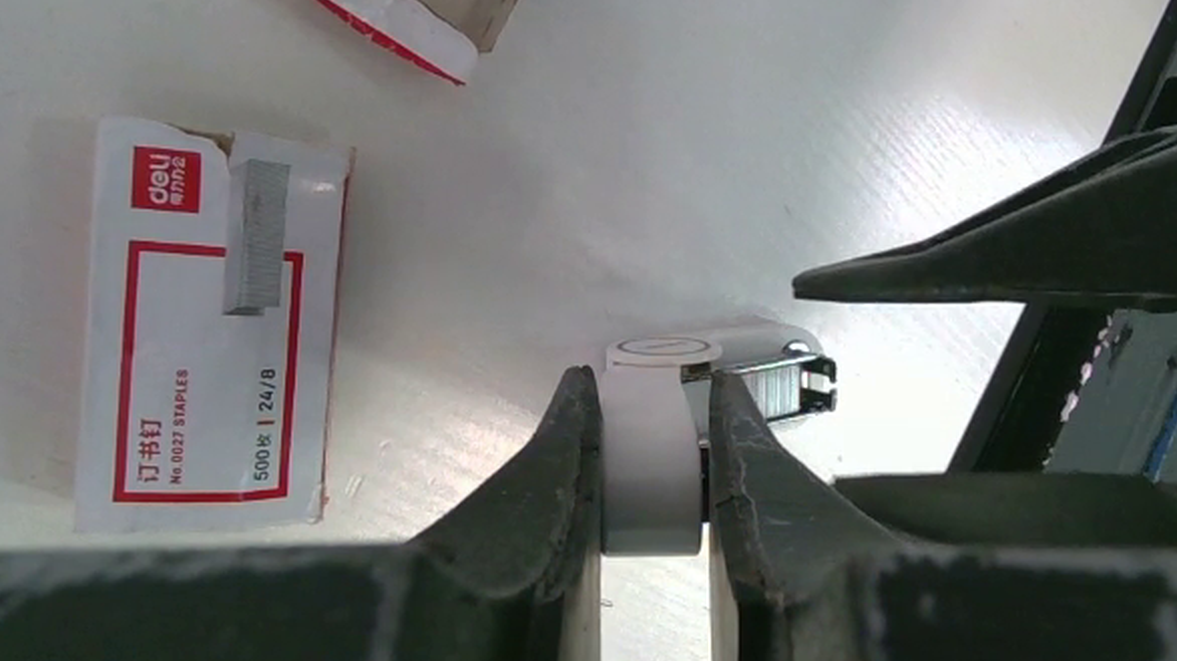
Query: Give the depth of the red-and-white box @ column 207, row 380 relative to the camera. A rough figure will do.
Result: 14cm.
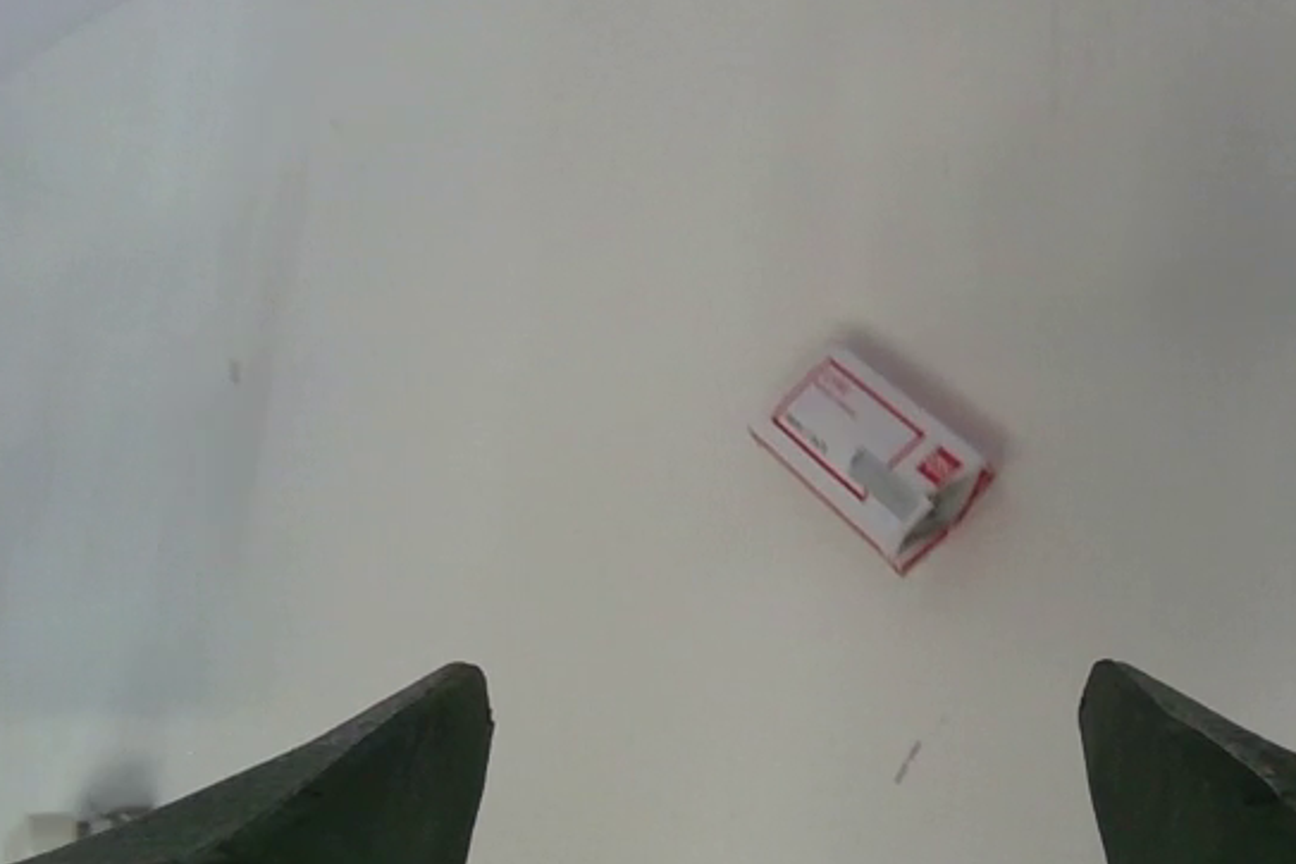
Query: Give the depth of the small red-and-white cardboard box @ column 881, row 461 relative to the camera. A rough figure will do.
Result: 30cm.
